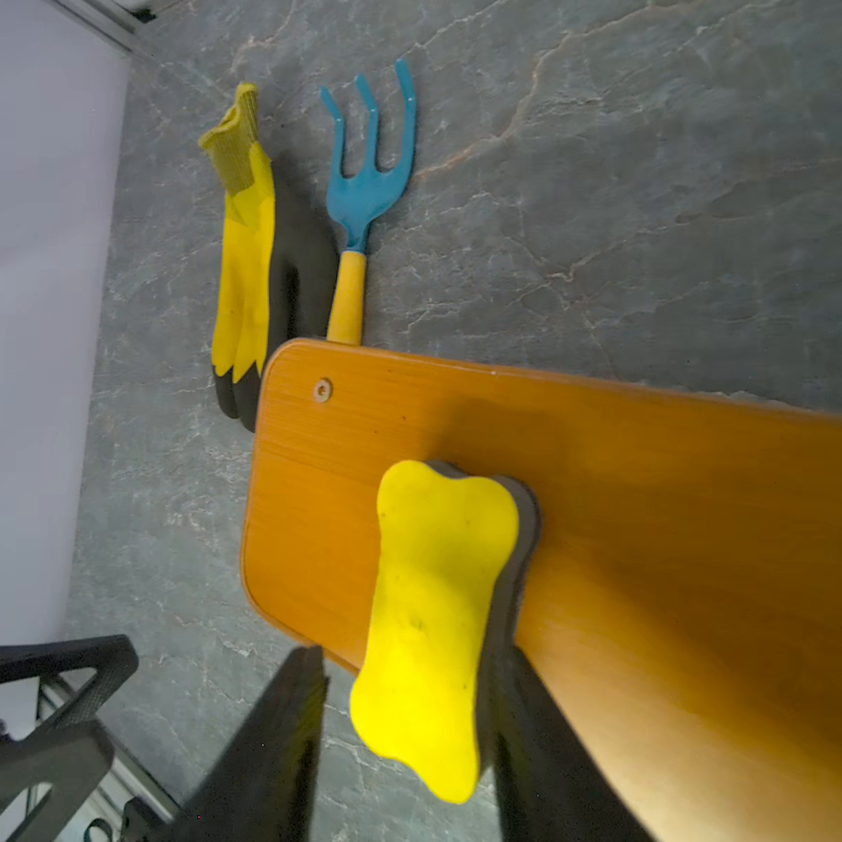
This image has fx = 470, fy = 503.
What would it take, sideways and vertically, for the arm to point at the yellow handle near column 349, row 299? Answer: I'd say 3.8 centimetres to the left and 0.6 centimetres up.
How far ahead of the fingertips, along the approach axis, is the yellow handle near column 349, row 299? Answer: I'd say 25.8 centimetres.
